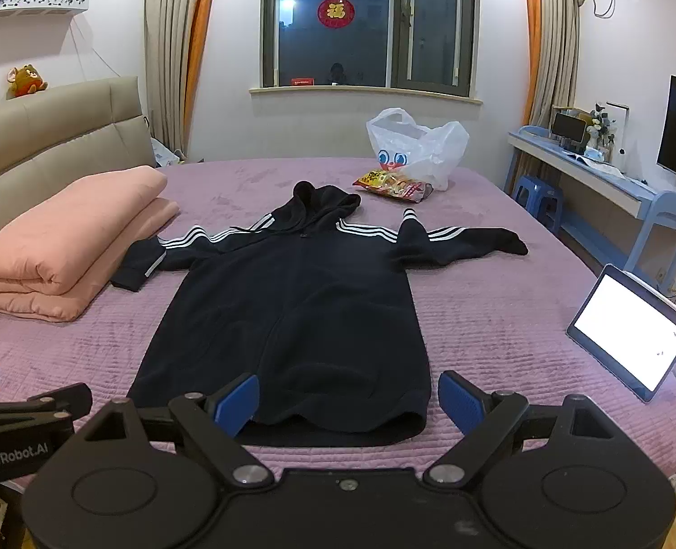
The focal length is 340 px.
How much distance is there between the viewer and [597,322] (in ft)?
1.702

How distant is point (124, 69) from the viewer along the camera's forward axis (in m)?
1.512

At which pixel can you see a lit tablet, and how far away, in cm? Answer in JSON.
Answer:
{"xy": [629, 332], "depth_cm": 45.7}

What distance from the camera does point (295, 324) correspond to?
571mm

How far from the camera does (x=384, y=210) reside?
107.4 centimetres

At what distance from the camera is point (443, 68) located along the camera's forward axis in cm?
206.7

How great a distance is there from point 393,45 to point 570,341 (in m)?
2.303

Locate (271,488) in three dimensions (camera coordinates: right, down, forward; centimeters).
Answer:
(-1.3, 3.9, 5.2)

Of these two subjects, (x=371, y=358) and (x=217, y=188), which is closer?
(x=371, y=358)

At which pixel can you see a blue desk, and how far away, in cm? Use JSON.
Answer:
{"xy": [608, 178], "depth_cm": 117.0}

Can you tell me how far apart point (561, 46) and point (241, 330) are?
2.819 meters

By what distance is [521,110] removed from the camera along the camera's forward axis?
2098 mm

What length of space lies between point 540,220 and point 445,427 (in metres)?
2.250

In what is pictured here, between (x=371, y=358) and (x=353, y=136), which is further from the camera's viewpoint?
(x=353, y=136)

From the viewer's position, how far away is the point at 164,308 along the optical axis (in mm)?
630

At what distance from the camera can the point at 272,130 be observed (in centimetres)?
219.3

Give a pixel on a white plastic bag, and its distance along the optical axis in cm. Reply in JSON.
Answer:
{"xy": [415, 147], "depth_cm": 135.5}

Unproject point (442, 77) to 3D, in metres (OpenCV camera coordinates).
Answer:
(0.755, -1.482, 2.103)

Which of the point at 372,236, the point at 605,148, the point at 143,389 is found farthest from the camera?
the point at 605,148

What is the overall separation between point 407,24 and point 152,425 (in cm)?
265.9

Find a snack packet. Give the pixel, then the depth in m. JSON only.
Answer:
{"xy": [393, 186], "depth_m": 1.149}
